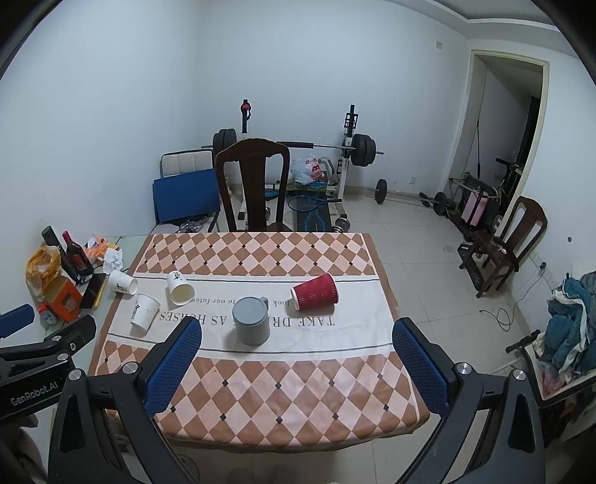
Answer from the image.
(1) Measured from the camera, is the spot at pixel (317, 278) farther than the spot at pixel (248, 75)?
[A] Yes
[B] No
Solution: [B] No
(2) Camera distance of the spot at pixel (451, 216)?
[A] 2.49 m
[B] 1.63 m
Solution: [A] 2.49 m
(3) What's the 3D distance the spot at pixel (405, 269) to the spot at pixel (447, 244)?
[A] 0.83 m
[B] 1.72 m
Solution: [A] 0.83 m
